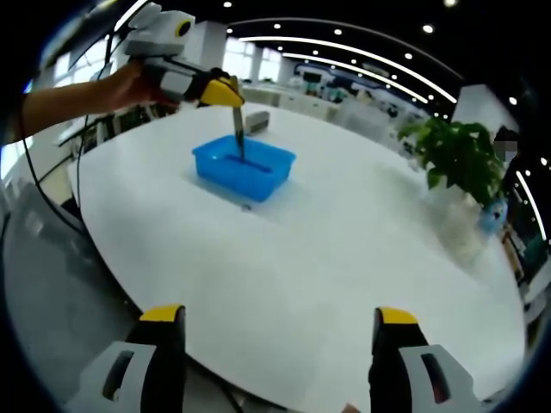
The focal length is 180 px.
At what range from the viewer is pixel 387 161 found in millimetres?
657

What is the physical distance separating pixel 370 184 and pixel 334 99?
4.986 meters

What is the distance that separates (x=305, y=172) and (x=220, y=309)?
1.098 feet

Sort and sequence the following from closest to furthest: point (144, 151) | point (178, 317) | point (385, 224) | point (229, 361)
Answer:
point (178, 317) → point (229, 361) → point (385, 224) → point (144, 151)

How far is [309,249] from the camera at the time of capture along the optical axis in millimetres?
246

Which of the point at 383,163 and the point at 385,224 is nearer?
the point at 385,224

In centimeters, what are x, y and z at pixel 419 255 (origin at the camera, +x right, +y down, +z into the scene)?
(27.9, 7.3, 27.3)

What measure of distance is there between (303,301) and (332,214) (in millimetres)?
172

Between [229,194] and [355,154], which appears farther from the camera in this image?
[355,154]

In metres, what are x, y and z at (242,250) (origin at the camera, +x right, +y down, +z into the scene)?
(-0.045, 0.041, 0.224)

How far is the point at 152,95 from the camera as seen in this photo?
0.496 feet

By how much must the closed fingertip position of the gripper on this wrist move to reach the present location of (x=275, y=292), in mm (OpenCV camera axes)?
(-7, 20, 66)

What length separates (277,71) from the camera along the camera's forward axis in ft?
12.793

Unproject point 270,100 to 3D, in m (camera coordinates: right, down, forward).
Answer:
(-0.130, -2.156, 2.821)

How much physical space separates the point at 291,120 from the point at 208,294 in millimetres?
845

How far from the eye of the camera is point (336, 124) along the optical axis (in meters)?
1.427

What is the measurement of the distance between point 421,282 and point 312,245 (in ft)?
0.693

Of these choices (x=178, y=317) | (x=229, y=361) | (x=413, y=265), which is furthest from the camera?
(x=413, y=265)

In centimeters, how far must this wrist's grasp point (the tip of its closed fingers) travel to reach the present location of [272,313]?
6.1

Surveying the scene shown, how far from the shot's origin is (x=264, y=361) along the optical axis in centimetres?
13.2

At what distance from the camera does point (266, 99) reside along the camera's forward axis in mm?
2842

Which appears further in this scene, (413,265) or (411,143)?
(411,143)

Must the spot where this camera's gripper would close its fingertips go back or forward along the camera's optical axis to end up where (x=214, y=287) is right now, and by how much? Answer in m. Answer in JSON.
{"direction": "forward", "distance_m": 0.055}

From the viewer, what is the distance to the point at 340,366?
5.24 inches

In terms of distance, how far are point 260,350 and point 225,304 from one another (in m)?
0.061

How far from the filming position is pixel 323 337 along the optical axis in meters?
0.158

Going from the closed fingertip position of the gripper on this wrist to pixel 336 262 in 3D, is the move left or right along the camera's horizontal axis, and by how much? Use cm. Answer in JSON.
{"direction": "right", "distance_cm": 7.5}
